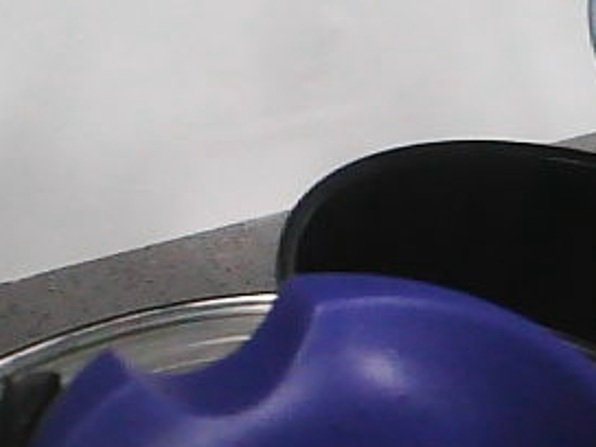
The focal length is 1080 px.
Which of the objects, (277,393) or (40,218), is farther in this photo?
(40,218)

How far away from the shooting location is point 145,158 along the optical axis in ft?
1.581

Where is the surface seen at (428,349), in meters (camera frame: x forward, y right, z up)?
(0.092, 0.011, -0.011)

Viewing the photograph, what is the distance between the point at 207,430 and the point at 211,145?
1.369 feet

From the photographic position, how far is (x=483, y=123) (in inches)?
24.08

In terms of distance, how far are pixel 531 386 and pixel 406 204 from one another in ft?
0.777

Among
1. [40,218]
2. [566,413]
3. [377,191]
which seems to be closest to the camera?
[566,413]

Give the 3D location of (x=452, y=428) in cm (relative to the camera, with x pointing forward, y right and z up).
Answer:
(8.9, 1.3, -1.7)

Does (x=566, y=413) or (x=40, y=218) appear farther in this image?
(x=40, y=218)

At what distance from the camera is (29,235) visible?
0.467 m

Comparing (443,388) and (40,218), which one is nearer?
(443,388)

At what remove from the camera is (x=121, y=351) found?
201 mm

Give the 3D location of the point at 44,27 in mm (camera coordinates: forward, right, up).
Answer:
(418, -97, 76)

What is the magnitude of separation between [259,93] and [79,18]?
10.3 centimetres

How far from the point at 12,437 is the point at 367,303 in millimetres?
31

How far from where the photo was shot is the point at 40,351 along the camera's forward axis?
19.5 cm

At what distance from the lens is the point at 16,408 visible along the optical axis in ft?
0.296

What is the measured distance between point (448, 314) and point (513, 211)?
0.260 meters

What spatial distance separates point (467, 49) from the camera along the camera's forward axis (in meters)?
0.570

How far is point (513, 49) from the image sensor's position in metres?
0.594

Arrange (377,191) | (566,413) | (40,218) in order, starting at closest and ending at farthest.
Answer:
(566,413) < (377,191) < (40,218)

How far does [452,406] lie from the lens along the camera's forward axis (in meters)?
0.090

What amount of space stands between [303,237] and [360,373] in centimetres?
19.6
